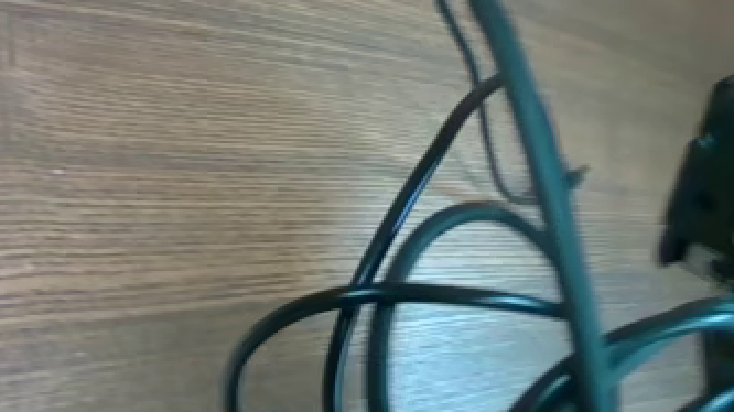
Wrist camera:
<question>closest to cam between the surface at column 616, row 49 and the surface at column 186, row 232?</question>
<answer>the surface at column 186, row 232</answer>
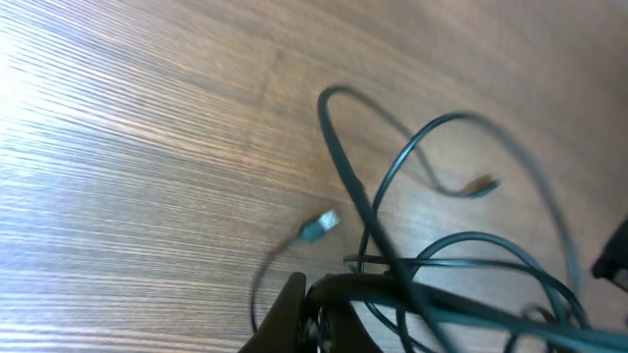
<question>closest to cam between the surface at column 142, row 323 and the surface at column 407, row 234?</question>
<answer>the surface at column 142, row 323</answer>
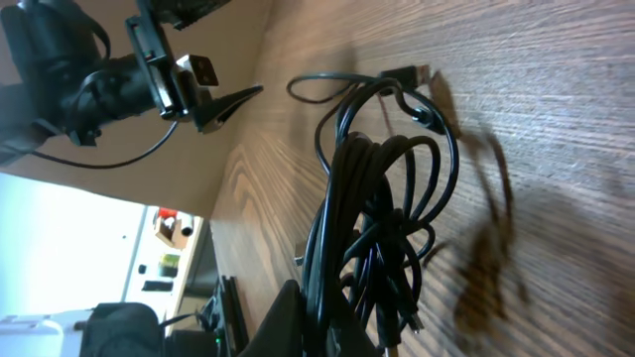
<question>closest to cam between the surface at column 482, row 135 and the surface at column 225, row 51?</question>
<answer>the surface at column 482, row 135</answer>
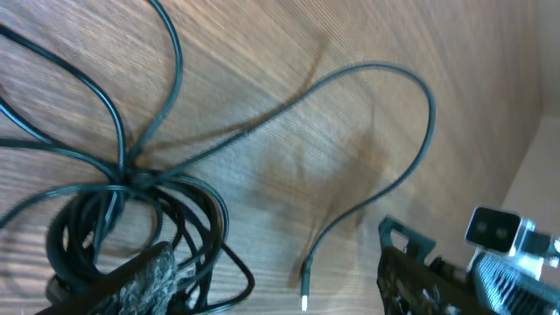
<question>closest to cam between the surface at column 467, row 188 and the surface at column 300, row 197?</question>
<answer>the surface at column 300, row 197</answer>
